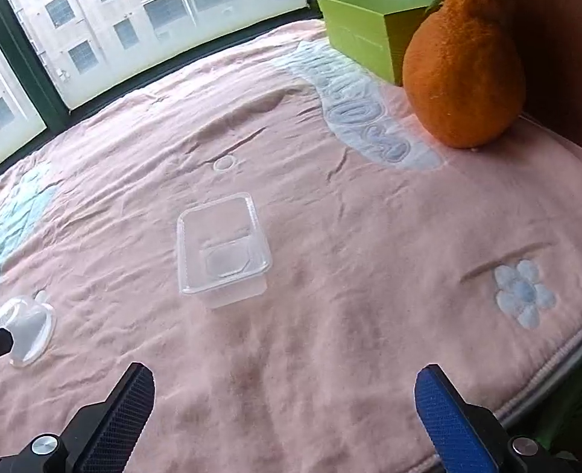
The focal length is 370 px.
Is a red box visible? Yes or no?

no

